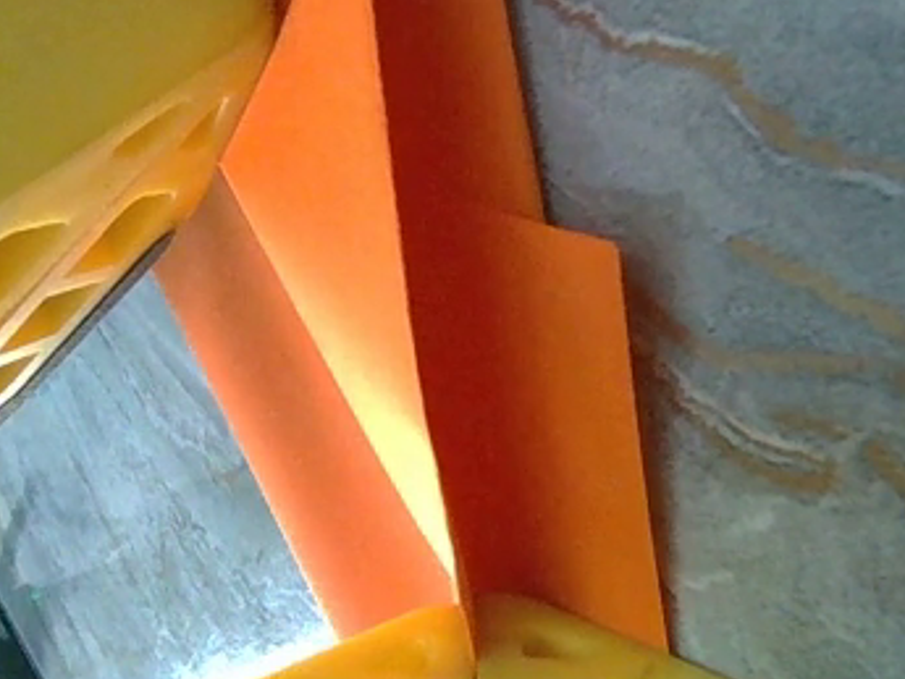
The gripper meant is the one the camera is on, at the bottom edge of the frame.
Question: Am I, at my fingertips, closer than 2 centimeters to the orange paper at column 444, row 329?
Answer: Nope.

